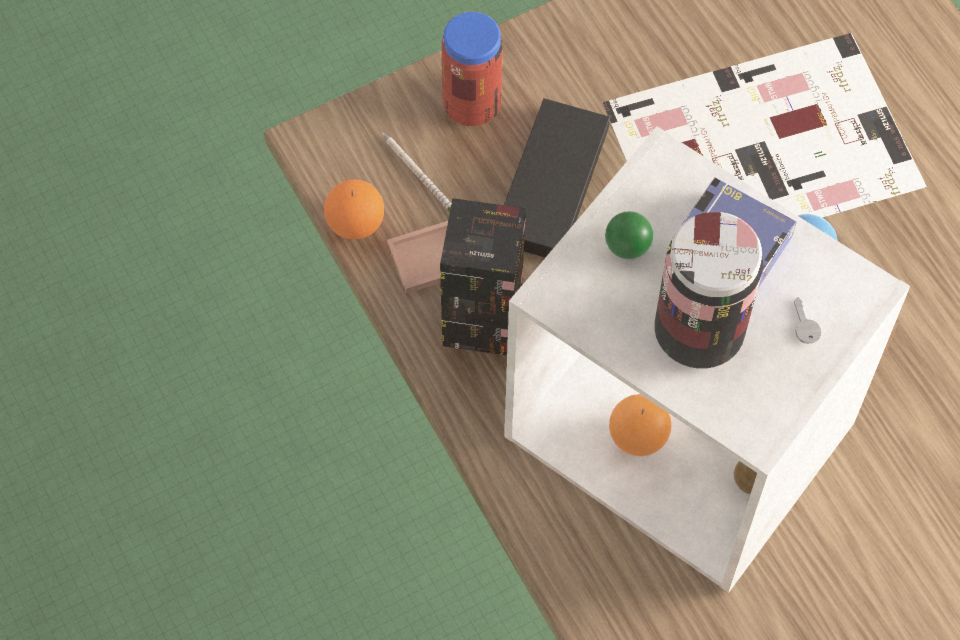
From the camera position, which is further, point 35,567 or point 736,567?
point 35,567

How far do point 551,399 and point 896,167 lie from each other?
472 millimetres

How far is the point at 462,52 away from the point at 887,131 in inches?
19.07

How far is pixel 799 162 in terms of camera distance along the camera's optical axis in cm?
226.7

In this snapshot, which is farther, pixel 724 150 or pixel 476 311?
pixel 724 150

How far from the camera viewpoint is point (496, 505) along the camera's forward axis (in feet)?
6.85

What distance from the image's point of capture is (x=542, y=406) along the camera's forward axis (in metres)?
2.13

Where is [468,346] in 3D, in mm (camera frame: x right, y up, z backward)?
(-12, -27, -2156)

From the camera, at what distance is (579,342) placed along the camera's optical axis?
6.009 feet

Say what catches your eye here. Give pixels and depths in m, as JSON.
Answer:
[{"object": "jar", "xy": [472, 69], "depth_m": 2.181}]

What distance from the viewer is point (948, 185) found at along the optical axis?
88.78 inches

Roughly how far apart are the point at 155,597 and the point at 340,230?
1.02 m

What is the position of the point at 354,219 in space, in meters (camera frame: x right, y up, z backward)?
(-0.131, 0.105, -2.177)

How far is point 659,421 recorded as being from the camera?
2.06 m

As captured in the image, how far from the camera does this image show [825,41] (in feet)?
7.67

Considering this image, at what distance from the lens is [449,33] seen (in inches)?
85.75

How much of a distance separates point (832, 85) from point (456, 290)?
1.779 ft
